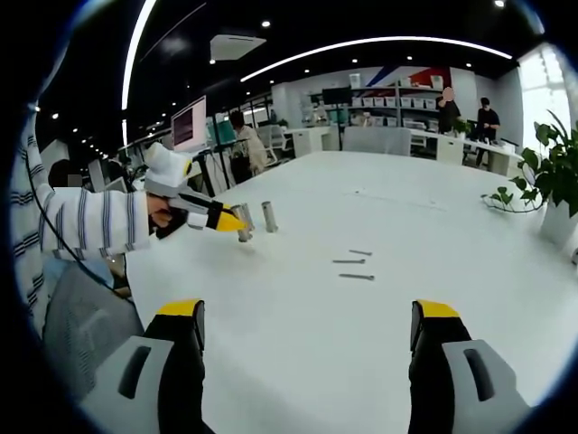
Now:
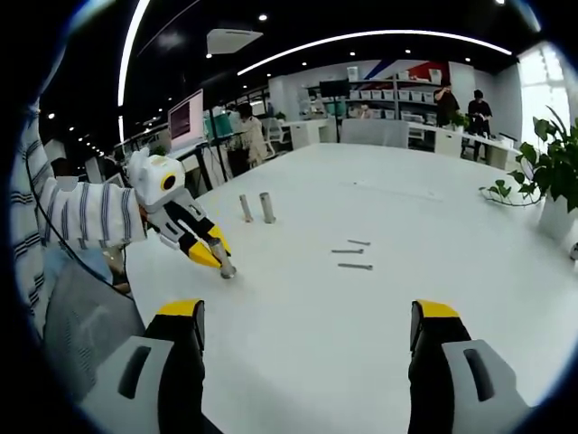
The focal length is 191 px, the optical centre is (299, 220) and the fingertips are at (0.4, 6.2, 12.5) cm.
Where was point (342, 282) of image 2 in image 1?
[343, 292]
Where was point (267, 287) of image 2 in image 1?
[268, 295]
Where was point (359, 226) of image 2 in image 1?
[360, 235]
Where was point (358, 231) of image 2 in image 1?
[359, 241]
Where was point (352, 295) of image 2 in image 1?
[353, 304]
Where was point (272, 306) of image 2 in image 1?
[272, 314]
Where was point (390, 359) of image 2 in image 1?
[390, 365]
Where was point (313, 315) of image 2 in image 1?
[314, 324]
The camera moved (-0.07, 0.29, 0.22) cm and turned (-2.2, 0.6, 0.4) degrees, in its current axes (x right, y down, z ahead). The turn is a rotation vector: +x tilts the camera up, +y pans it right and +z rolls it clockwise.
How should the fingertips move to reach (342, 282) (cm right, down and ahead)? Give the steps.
In image 1: (343, 292)
Lens distortion: small
Without the rotation = (343, 292) rotated by (2.2, -0.6, -0.4) degrees = (341, 283)
Disparity in x = 341 - 342 = -1 px, too small to triangulate
Depth ~ 24.7 cm
Right of the camera ~ 5.8 cm
Down from the camera ~ 8.6 cm
From the fingertips = (right, down, depth) - fingertips = (5.8, 8.6, 24.7) - (0.4, 6.2, 12.5) = (5.4, 2.4, 12.2) cm
Is that point where the fingertips would close? no
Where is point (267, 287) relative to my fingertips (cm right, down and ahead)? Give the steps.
In image 1: (268, 295)
Lens distortion: small
Without the rotation = (268, 295) rotated by (2.2, -0.6, -0.4) degrees = (267, 287)
Disparity in x = 267 - 267 = 0 px, too small to triangulate
Depth ~ 25.8 cm
Right of the camera ~ -4.5 cm
Down from the camera ~ 9.5 cm
From the fingertips = (right, down, depth) - fingertips = (-4.5, 9.5, 25.8) - (0.4, 6.2, 12.5) = (-4.9, 3.3, 13.3) cm
Is that point where the fingertips would close? no
